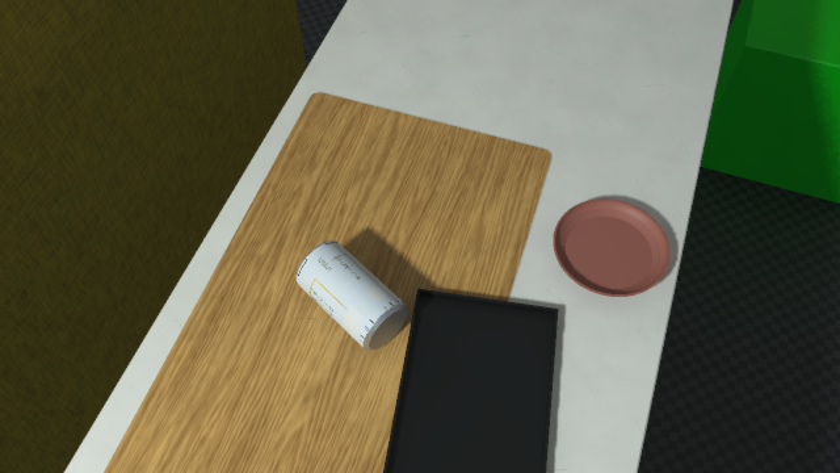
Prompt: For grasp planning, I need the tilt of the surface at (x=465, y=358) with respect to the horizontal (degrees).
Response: 0°.

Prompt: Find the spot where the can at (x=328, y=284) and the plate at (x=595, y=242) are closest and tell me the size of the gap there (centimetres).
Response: 19.2 cm.

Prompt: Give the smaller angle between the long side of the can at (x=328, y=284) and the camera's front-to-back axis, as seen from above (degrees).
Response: 45°.

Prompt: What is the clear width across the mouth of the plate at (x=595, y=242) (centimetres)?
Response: 13.4 cm.

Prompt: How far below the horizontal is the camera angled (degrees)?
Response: 57°.

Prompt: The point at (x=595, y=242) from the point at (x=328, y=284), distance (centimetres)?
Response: 33.3 cm.

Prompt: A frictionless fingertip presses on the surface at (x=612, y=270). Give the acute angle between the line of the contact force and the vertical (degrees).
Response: 0°.

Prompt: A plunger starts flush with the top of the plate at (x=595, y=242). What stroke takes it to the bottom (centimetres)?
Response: 1.4 cm.

